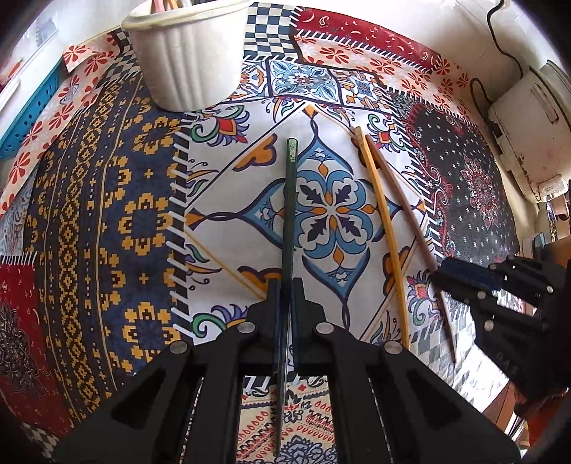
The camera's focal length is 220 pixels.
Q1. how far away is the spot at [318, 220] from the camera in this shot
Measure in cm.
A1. Looks like 14.6 cm.

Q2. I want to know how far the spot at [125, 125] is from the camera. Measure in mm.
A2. 136 mm, roughly.

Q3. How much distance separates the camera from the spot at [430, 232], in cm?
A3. That's 16.4 cm.

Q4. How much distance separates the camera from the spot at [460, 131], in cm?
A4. Looks like 22.8 cm.

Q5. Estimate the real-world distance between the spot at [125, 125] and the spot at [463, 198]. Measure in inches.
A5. 13.8 in

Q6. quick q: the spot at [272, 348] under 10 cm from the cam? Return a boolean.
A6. True

